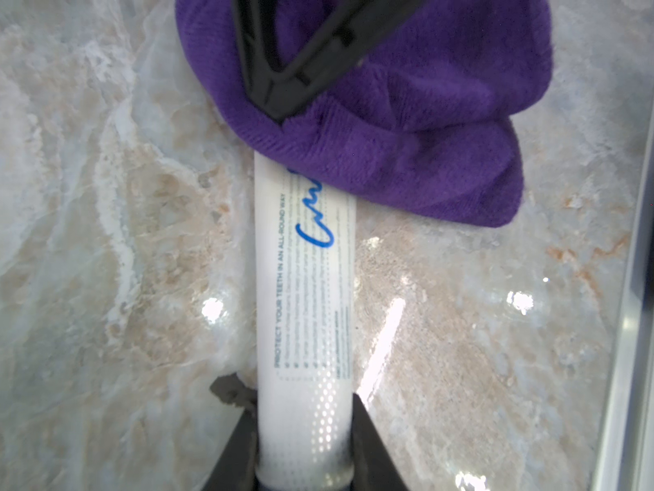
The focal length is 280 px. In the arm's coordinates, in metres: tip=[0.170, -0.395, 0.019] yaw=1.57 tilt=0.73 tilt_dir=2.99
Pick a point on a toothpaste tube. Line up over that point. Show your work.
Toothpaste tube: pixel (304, 297)
Spot straight below the gripper: (306, 401)
Offset right in the image ≈ -0.002 m
Offset up in the image ≈ 0.032 m
Image right, in the arm's axes = (cos(yaw), sin(yaw)) = (cos(1.57), sin(1.57)) = (0.001, 1.000)
Image up, in the arm's axes = (-sin(yaw), cos(yaw)) = (-1.000, 0.001)
Move = offset right * image right + offset up * image up = -0.002 * (0.001, 1.000) + 0.032 * (-1.000, 0.001) = (-0.032, -0.002) m
Target = tip + move = (0.170, -0.395) + (-0.032, -0.002) = (0.138, -0.397) m
Length of the move = sqrt((-0.032)^2 + (-0.002)^2) = 0.032 m
Lined up before the move (within 0.02 m)? 0.032 >= 0.02, so no
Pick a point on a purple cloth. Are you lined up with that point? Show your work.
Purple cloth: pixel (406, 128)
Spot straight below the gripper: (306, 401)
Offset right in the image ≈ 0.037 m
Offset up in the image ≈ 0.092 m
Image right, in the arm's axes = (cos(yaw), sin(yaw)) = (cos(1.57), sin(1.57)) = (0.001, 1.000)
Image up, in the arm's axes = (-sin(yaw), cos(yaw)) = (-1.000, 0.001)
Move = offset right * image right + offset up * image up = 0.037 * (0.001, 1.000) + 0.092 * (-1.000, 0.001) = (-0.092, 0.037) m
Target = tip + move = (0.170, -0.395) + (-0.092, 0.037) = (0.078, -0.358) m
Length of the move = sqrt((-0.092)^2 + 0.037^2) = 0.099 m
Lined up (within 0.02 m)? 0.099 >= 0.02, so no
